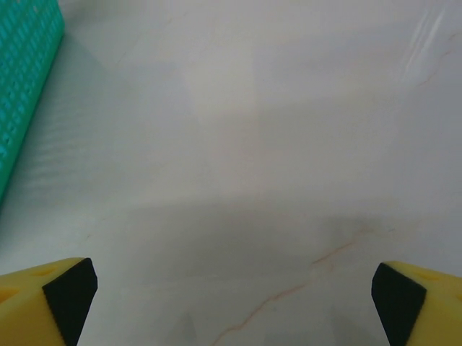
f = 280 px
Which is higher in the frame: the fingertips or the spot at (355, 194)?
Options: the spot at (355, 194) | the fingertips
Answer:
the spot at (355, 194)
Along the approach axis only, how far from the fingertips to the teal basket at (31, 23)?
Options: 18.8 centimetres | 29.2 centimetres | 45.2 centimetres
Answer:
18.8 centimetres
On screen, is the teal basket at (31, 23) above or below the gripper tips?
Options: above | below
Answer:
above
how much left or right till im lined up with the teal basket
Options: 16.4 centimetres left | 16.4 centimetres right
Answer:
16.4 centimetres left
